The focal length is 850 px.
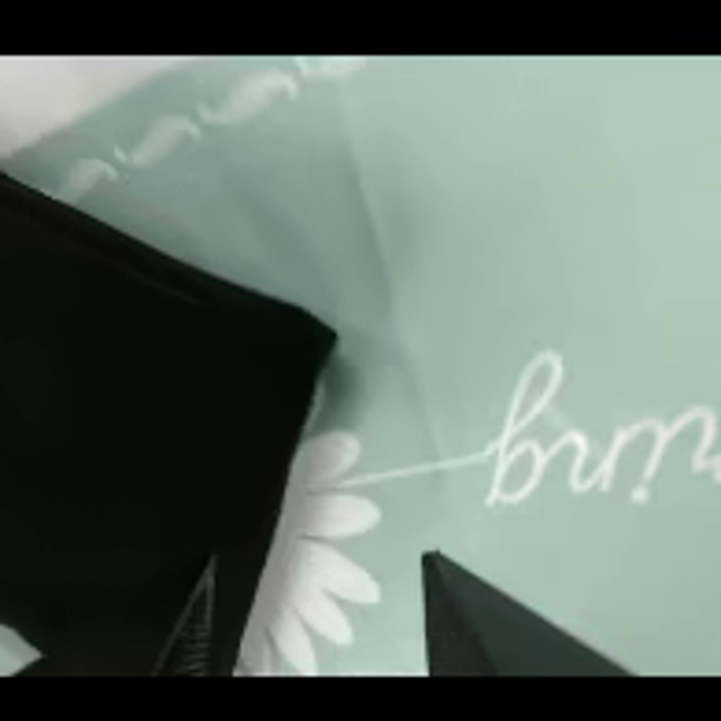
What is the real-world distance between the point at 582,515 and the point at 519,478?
1.8 cm

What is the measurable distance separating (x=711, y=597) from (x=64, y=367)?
19.0 cm

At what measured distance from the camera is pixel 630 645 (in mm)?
220

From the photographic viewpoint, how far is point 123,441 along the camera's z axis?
25.6 cm

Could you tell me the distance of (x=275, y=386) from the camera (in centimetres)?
25.8

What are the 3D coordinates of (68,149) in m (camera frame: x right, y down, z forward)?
(-0.097, -0.070, 0.282)

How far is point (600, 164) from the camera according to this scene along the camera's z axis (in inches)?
8.15

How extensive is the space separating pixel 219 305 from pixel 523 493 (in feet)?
0.346

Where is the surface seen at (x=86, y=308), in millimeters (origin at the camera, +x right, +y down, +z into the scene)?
(-84, -16, 256)

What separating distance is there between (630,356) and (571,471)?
0.033 metres

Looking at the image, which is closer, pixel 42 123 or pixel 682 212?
pixel 682 212

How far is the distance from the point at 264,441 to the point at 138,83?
11.8cm

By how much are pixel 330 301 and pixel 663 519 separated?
0.106 metres

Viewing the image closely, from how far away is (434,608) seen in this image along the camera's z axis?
0.591ft

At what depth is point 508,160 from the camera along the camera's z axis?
0.217 meters

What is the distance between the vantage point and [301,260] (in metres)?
0.248

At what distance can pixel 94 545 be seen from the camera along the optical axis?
0.259 m

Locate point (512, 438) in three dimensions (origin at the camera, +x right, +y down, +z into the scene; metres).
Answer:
(0.040, 0.021, 0.227)

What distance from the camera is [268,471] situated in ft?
0.860
